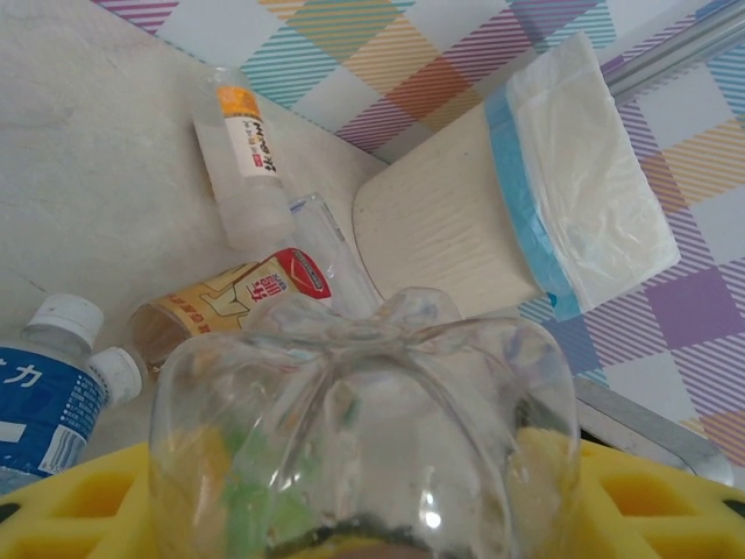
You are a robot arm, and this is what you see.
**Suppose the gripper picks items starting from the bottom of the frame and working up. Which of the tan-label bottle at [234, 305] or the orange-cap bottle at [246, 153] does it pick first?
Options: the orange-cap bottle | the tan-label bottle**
the tan-label bottle

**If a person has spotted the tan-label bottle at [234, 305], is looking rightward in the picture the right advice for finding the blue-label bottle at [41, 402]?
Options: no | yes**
no

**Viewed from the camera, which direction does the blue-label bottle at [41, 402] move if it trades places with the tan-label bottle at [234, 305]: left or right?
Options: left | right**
right

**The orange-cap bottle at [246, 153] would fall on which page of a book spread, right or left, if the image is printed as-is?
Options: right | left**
left

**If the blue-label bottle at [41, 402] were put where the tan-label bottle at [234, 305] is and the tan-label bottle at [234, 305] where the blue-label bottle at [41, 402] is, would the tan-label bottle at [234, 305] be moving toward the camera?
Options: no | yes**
yes

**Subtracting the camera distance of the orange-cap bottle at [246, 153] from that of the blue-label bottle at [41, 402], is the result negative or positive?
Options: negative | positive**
negative

